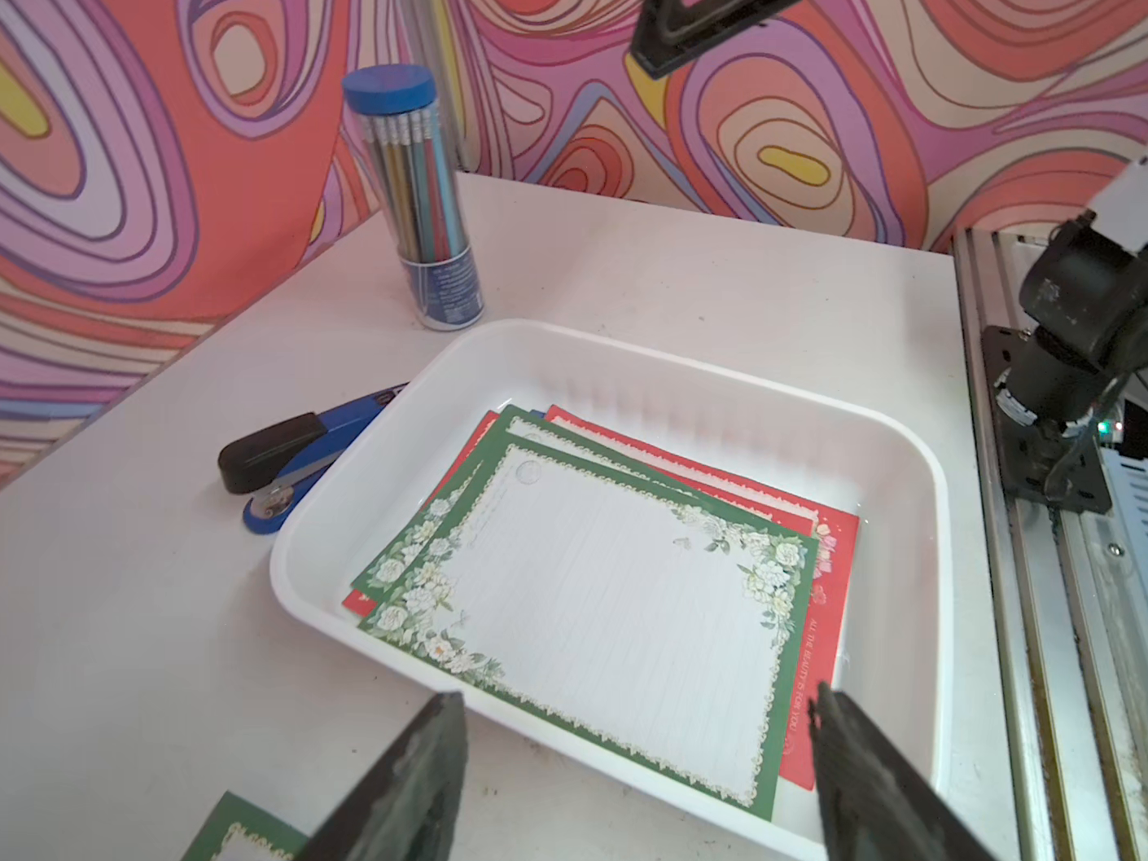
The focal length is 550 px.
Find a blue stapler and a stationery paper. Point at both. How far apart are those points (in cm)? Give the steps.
Blue stapler: pixel (272, 462), depth ≈ 36.8 cm
Stationery paper: pixel (603, 595), depth ≈ 35.3 cm
Difference in the image plane ≈ 23.8 cm
Depth difference = 36.8 − 35.3 = 1.5 cm
Straight-line distance = √(difference in the image plane² + depth difference²) = √(23.8² + 1.5²) = 23.8 cm
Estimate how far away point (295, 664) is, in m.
0.327
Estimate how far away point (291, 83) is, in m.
0.615
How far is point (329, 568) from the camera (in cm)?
33.1
